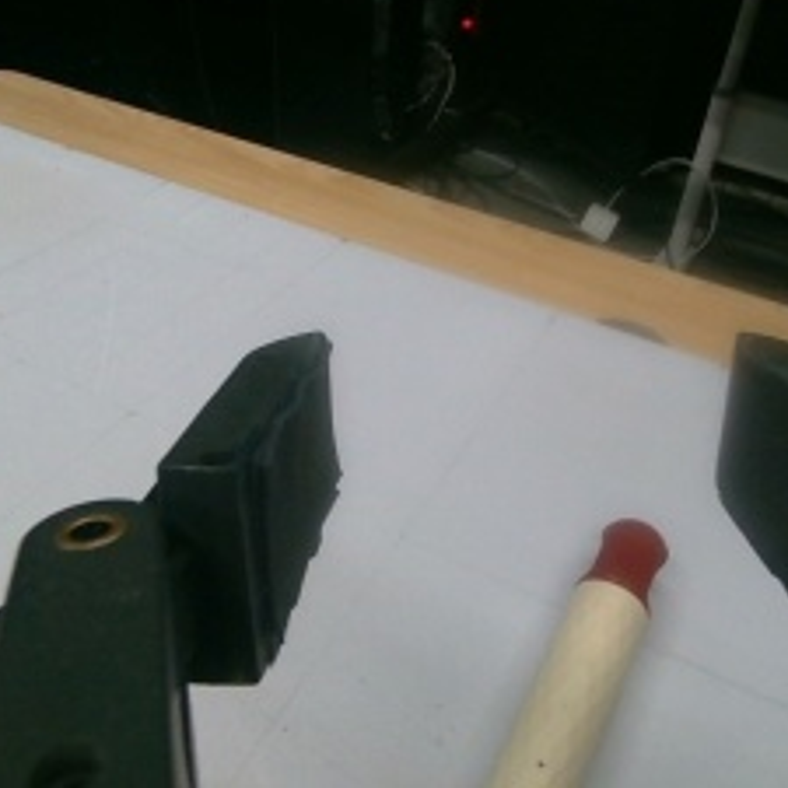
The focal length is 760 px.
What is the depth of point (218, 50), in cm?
136.0
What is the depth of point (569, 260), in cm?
43.7
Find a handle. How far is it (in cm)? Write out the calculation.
Pixel: (586, 660)
Endpoints: (551, 648), (621, 680)
Span in pixels = √((621 - 551)² + (680 - 648)²) = 77 px
Actual span ≈ 2.1 cm
Distance = focal length × actual span / span in pixels = 760 × 2.1 / 77 = 20.7 cm
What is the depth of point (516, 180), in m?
1.923
